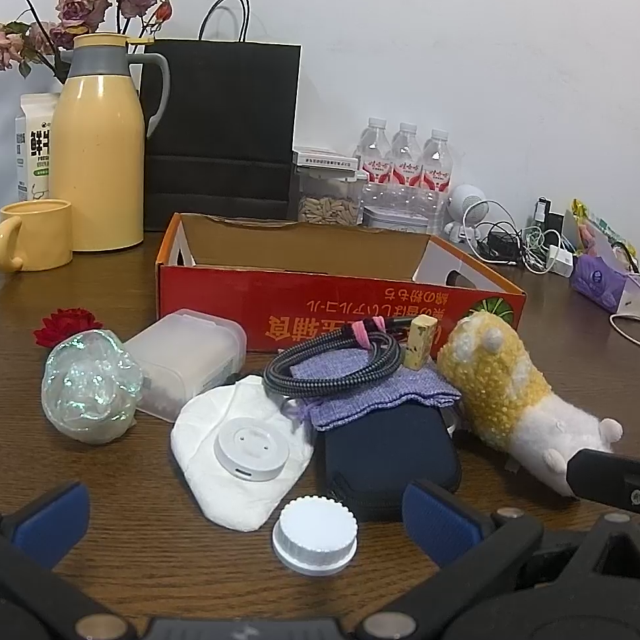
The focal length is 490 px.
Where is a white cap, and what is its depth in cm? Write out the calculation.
Pixel: (315, 537)
Edge pixels: (271, 536), (357, 536)
Apparent span = 357 - 271 = 86 px
Real span ~ 4.0 cm
Distance = focal length * real span / apparent span = 490 * 4.0 / 86 = 22.8 cm
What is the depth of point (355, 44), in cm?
74.8
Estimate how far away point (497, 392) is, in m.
0.260
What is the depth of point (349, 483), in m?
0.236
